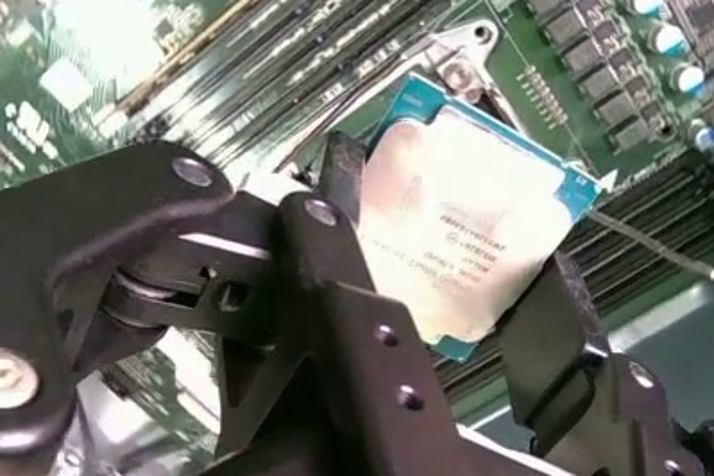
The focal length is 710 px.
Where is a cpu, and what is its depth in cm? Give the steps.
Pixel: (466, 228)
Opposite edges: (361, 173), (536, 275)
Size in the image = sqrt((536 - 361)**2 + (275 - 173)**2) = 203 px
True size ~ 4.4 cm
Depth = focal length * true size / size in the image = 710 * 4.4 / 203 = 15.4 cm
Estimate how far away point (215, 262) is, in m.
0.10
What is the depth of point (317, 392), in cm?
8.8
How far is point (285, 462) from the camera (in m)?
0.07
